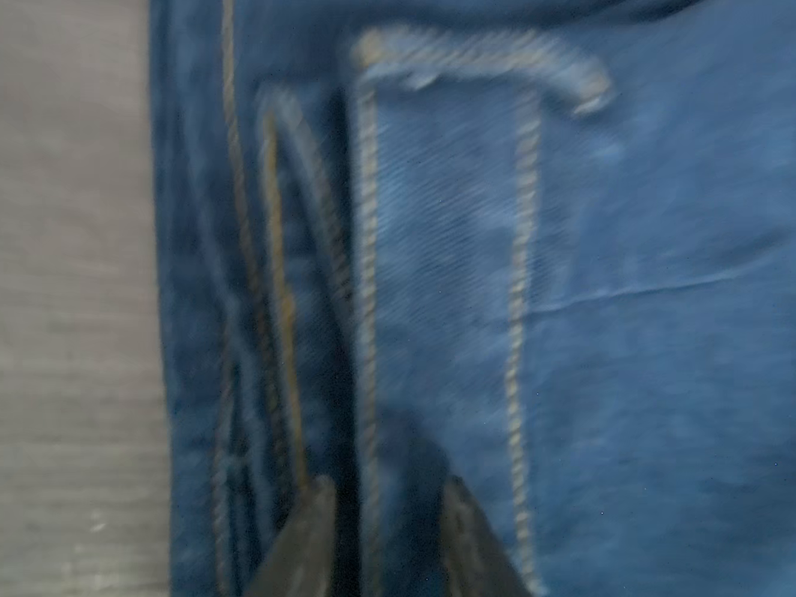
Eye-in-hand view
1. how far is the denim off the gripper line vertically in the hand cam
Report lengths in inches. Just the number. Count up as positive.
+1.8
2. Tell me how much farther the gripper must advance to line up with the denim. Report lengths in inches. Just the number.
1.0
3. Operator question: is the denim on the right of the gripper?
Yep
